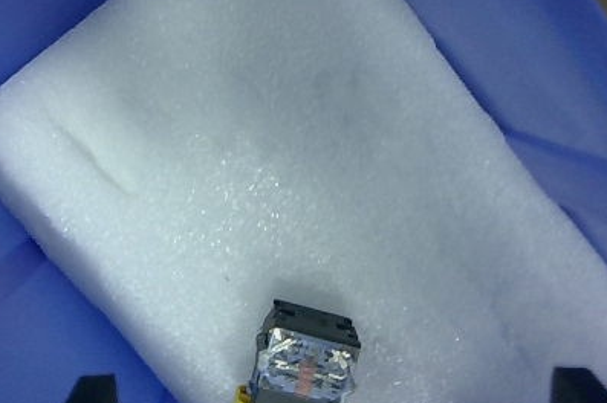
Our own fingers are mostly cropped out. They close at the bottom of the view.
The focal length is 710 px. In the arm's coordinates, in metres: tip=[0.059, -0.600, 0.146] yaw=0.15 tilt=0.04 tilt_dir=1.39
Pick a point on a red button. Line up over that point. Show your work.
Red button: at (298, 394)
Where the gripper would land: (303, 259)
Error right in the picture ≈ -0.004 m
Error up in the picture ≈ -0.042 m
Picture right, in the arm's axes = (cos(yaw), sin(yaw)) = (cos(0.15), sin(0.15)) = (0.989, 0.149)
Picture up, in the arm's axes = (-sin(yaw), cos(yaw)) = (-0.149, 0.989)
Move = error right × picture right + error up × picture up = -0.004 × (0.989, 0.149) + (-0.042) × (-0.149, 0.989) = (0.002, -0.042) m
Goal = tip + move = (0.059, -0.600) + (0.002, -0.042) = (0.061, -0.642) m
Length of the move = √(0.002² + (-0.042)²) = 0.042 m
Lined up before the move (within 0.02 m)? 0.042 ≥ 0.02, so no
